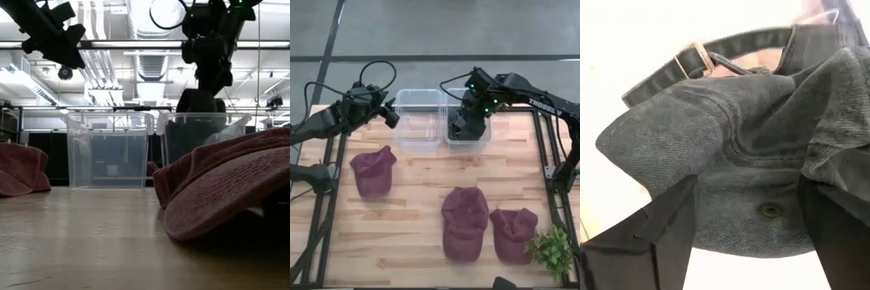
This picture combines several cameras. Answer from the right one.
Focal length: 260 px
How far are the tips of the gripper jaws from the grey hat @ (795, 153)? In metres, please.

roughly 0.026 m

